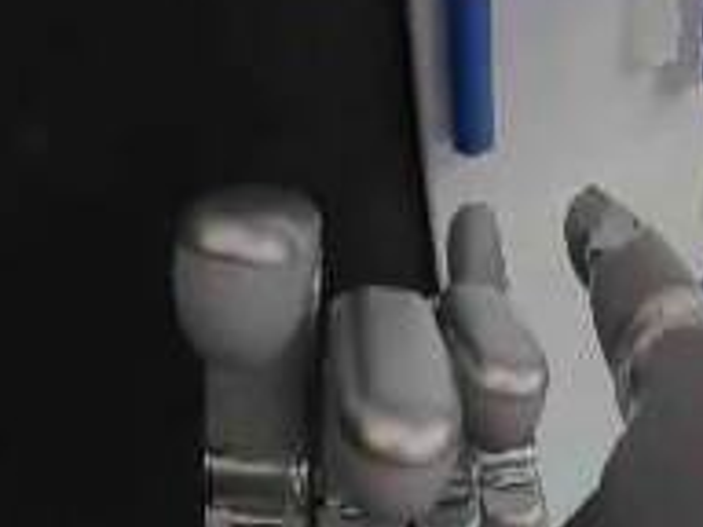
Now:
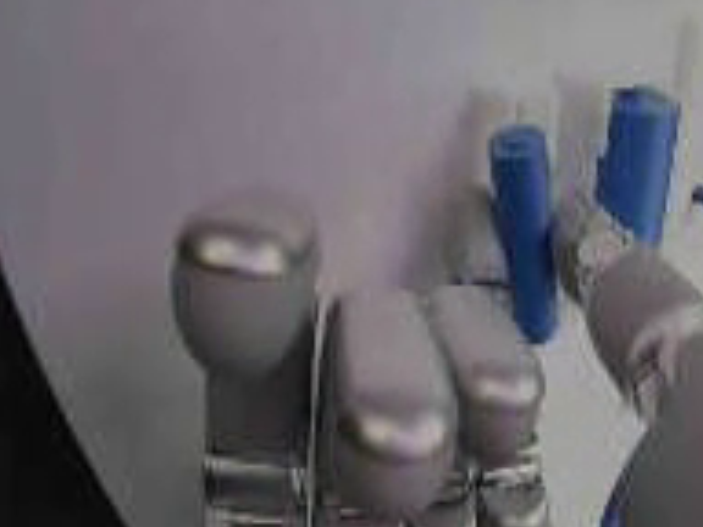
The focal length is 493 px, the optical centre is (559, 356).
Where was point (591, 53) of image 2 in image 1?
out of view
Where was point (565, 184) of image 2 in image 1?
out of view
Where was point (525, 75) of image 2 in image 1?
out of view
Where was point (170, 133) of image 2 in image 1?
out of view
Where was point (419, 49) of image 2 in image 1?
out of view
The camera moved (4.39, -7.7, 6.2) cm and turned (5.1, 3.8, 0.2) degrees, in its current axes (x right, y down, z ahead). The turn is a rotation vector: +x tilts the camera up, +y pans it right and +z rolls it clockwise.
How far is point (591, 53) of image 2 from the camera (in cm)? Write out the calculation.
In image 1: out of view, so can't triangulate
Depth ≈ 14.5 cm
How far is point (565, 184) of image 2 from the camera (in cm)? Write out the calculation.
In image 1: out of view, so can't triangulate
Depth ≈ 15.9 cm
